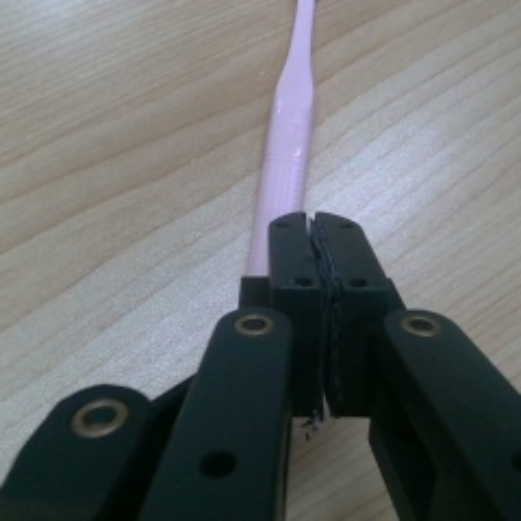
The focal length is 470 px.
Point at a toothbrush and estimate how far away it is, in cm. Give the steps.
Location: (281, 189)
Opposite edges: (267, 135), (310, 142)
Size in the image = √((310 − 267)² + (142 − 135)²) = 44 px
True size ≈ 1.3 cm
Distance = focal length × true size ÷ size in the image = 470 × 1.3 ÷ 44 = 13.9 cm
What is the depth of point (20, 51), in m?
0.15
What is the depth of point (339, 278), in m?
0.08
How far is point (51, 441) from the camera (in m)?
0.06
